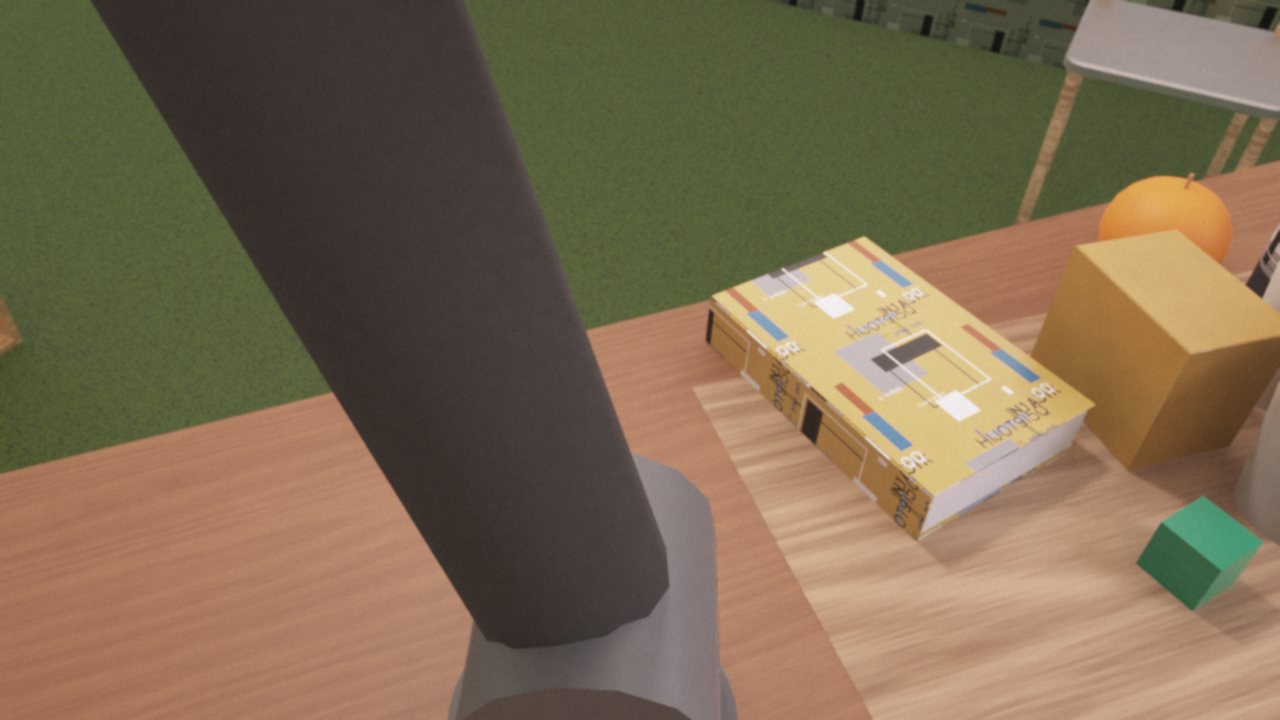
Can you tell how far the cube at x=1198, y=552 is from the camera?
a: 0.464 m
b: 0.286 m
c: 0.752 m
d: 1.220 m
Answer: a
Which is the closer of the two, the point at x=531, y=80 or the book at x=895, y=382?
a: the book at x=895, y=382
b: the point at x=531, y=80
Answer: a
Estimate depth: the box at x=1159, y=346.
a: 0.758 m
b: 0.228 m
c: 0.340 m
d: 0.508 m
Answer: d
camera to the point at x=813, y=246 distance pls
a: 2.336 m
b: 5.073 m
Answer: a
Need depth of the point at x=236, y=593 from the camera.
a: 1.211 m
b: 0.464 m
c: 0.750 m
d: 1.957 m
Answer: b
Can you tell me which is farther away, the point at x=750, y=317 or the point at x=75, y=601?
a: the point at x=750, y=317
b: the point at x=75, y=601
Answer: a
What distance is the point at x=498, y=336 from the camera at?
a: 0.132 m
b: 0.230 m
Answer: b
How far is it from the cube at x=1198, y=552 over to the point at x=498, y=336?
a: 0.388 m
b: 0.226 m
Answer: a
